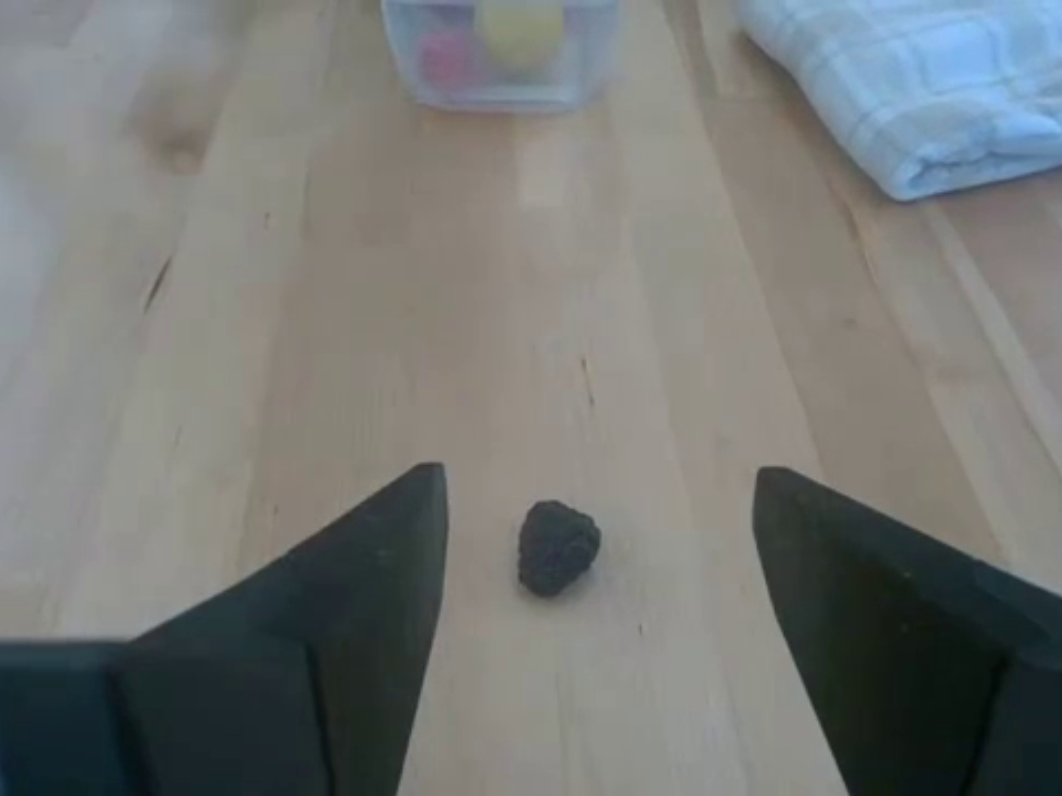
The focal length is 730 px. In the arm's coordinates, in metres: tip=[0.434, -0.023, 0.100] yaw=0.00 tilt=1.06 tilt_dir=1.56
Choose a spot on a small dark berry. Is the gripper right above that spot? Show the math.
Small dark berry: pixel (560, 549)
Going straight down, the gripper lands at: (559, 726)
Offset right in the image ≈ 0.000 m
Offset up in the image ≈ 0.045 m
Image right, in the arm's axes = (cos(yaw), sin(yaw)) = (cos(0.00), sin(0.00)) = (1.000, 0.000)
Image up, in the arm's axes = (-sin(yaw), cos(yaw)) = (0.000, 1.000)
Move = offset right · image right + offset up · image up = 0.000 · (1.000, 0.000) + 0.045 · (0.000, 1.000) = (0.000, 0.045) m
Goal = tip + move = (0.434, -0.023) + (0.000, 0.045) = (0.434, 0.022) m
Length of the move = √(0.000² + 0.045²) = 0.045 m
Lined up (within 0.02 m)? 0.045 ≥ 0.02, so no
